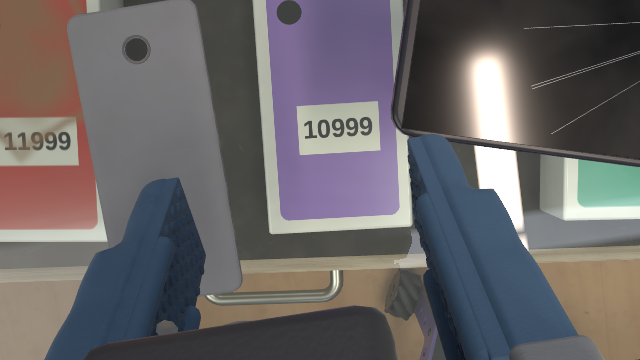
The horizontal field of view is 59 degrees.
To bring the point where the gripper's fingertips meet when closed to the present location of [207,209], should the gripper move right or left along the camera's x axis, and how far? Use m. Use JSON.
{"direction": "left", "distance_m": 0.036}

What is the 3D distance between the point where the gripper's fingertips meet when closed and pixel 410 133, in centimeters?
5.9

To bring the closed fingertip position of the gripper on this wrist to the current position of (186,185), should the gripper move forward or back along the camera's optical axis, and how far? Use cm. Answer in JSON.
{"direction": "forward", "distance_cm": 5.0}

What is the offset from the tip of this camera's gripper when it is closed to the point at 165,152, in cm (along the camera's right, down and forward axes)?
(-5.1, -1.6, 4.9)

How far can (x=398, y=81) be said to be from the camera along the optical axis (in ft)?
0.645

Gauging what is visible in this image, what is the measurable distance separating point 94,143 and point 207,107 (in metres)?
0.044

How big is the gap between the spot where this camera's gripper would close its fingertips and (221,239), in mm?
63

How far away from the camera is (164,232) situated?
0.439 ft

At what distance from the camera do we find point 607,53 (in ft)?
0.634

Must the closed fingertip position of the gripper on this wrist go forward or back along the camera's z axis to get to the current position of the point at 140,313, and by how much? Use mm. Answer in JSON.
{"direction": "back", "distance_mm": 49}

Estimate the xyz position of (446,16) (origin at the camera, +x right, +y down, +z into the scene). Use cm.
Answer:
(4.3, -5.6, 19.3)

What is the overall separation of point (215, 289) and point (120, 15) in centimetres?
10.5

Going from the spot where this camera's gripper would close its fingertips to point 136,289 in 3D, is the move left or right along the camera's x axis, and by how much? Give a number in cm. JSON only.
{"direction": "left", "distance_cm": 3.2}

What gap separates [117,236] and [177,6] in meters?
0.087

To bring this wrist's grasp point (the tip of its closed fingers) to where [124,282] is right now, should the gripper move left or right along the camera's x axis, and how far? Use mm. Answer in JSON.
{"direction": "left", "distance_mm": 35}

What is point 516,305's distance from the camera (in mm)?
93

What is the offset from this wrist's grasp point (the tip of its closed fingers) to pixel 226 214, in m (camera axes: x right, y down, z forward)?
(-0.029, 0.007, 0.051)

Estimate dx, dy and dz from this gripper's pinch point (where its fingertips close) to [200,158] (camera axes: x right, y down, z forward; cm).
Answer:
(-3.8, -1.3, 4.9)

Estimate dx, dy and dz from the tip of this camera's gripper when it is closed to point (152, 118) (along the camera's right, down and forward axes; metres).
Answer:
(-0.056, -0.028, 0.048)

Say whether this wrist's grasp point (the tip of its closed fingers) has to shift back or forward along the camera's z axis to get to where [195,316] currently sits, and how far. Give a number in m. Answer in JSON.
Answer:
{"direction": "back", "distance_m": 0.019}
